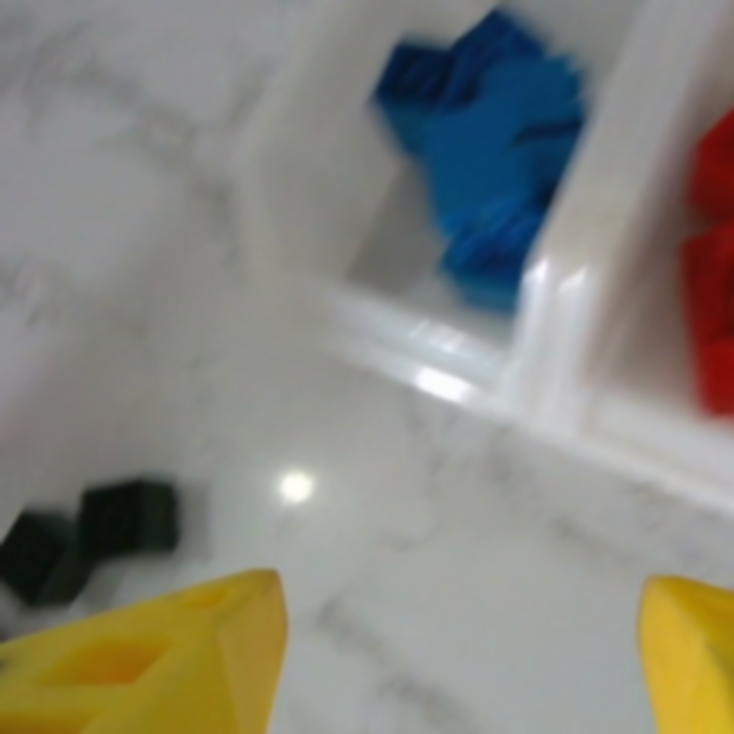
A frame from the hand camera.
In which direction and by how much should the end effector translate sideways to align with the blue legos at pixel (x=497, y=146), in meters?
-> 0.010 meters right
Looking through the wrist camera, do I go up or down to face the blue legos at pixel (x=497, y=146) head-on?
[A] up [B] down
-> A
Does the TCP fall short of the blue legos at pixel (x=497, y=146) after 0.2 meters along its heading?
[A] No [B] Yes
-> A
